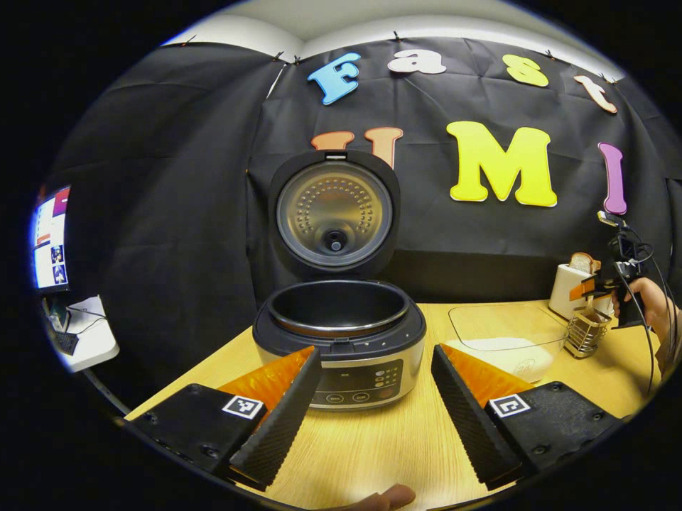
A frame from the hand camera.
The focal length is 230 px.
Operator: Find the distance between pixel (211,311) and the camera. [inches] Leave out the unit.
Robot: 26.5
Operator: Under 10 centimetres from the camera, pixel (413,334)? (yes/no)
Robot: No
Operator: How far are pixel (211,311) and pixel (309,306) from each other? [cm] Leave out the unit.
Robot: 54.9
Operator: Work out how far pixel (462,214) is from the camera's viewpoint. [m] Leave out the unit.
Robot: 0.503
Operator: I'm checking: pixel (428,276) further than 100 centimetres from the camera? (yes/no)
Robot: No
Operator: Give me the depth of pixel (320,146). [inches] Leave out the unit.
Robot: 25.2
